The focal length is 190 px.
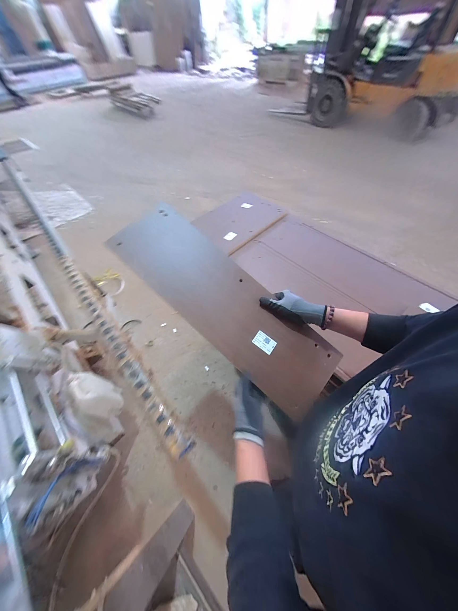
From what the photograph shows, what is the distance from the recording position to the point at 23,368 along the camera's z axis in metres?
0.678

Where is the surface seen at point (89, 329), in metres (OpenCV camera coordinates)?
(-0.806, 0.137, 1.117)

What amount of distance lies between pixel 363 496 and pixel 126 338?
163.4 cm

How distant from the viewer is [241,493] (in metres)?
0.332

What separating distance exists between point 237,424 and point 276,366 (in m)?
0.175

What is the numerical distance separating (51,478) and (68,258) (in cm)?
83.6

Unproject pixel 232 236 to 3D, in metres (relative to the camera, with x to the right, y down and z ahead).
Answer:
(0.018, -0.375, 1.054)

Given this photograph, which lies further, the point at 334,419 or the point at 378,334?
the point at 378,334

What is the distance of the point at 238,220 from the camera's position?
116.2 cm

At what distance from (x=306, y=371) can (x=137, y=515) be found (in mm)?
1314

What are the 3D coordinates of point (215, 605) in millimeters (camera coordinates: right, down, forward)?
(-52, 1165, 752)

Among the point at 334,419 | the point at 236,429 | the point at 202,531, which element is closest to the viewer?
the point at 334,419

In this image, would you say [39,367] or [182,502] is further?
[182,502]

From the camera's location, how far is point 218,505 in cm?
110.1

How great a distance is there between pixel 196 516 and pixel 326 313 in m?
1.332

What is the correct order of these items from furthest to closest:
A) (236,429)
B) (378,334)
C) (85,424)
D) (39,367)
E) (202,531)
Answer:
(202,531), (85,424), (39,367), (378,334), (236,429)

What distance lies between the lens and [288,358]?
52.7 cm

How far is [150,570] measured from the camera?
620 mm

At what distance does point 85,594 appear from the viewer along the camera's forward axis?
908 mm

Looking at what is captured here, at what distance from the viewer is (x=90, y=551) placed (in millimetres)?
1001

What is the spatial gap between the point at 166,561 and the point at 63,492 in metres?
0.475

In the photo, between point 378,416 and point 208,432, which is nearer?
point 378,416

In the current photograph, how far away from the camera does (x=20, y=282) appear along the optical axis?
4.716 feet
